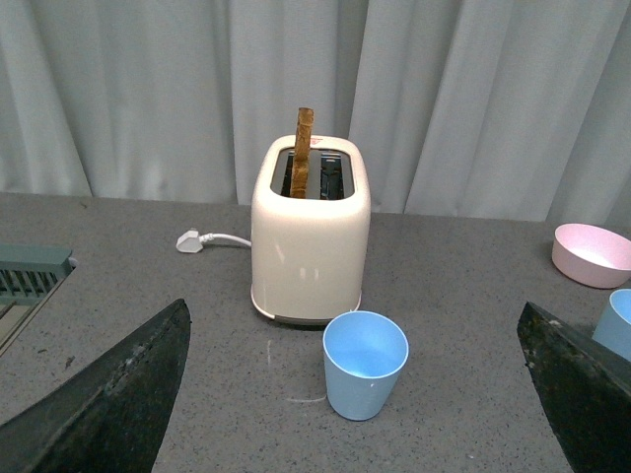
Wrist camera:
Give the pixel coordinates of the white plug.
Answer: column 190, row 240
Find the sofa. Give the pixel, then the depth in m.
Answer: I don't see a sofa.
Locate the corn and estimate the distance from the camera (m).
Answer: The camera can't see the corn from here.
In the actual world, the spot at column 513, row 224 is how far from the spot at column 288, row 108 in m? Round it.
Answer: It's about 0.45 metres.
